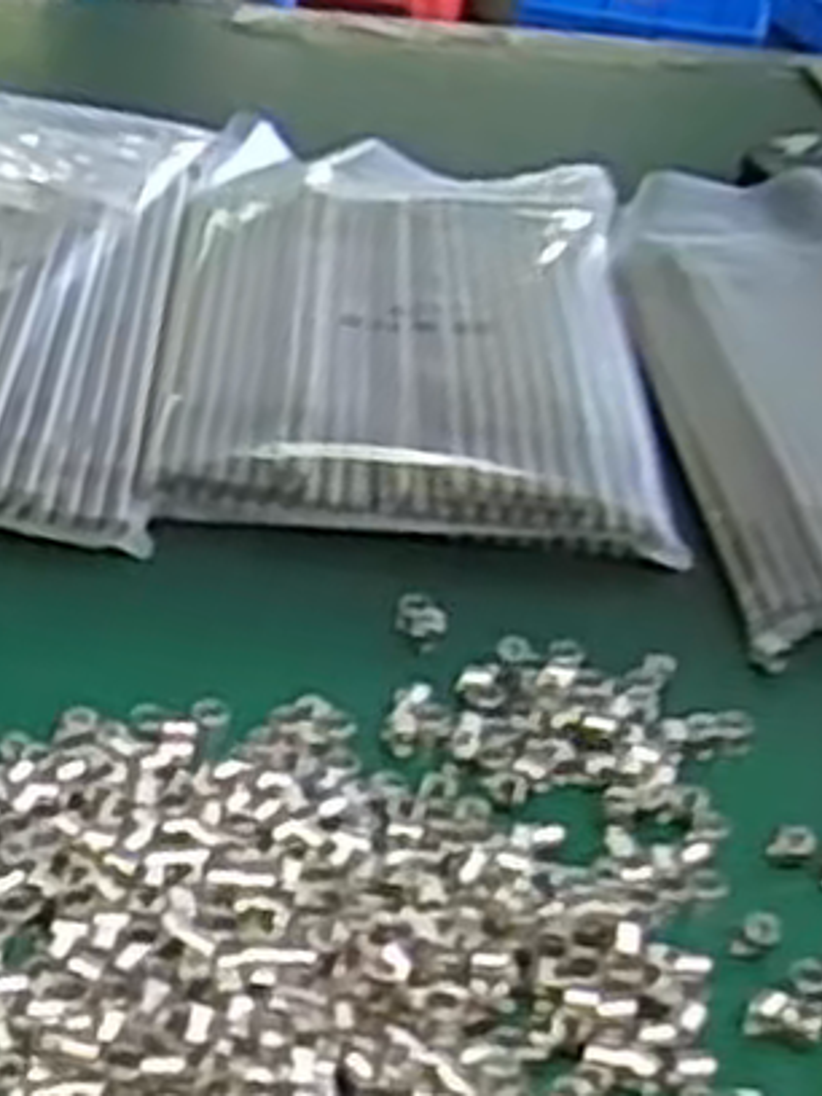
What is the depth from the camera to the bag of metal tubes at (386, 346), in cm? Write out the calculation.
Edge pixels: (145, 462), (661, 459)
Actual size across the view ≈ 20.9 cm
Apparent size = √((661 - 145)² + (462 - 459)²) = 516 px
Focal length ≈ 2020 px
Depth = focal length · actual size / apparent size = 2020 · 20.9 / 516 = 81.8 cm
